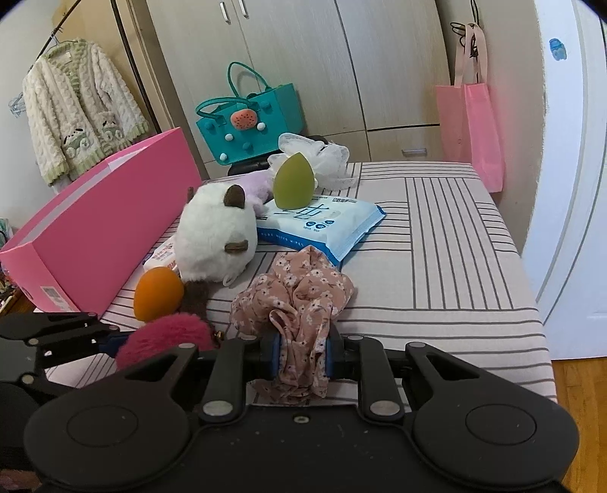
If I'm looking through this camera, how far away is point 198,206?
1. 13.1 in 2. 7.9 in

2

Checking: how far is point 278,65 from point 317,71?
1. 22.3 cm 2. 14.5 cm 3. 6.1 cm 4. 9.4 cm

2

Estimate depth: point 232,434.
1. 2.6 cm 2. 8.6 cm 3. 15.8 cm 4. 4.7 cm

4

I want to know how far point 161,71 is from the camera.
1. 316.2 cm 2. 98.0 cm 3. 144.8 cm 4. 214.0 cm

2

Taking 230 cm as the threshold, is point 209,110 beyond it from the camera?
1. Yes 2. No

2

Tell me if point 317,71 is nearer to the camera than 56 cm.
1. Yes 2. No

2

